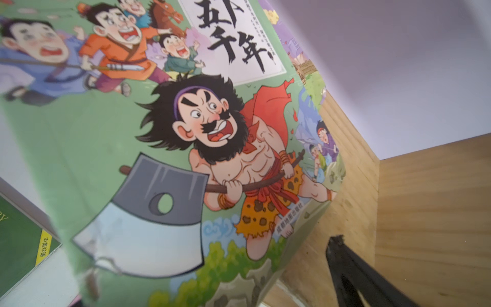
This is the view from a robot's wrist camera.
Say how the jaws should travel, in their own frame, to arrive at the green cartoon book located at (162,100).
Head 3.9 cm to the left, 7.0 cm up and 2.2 cm forward.
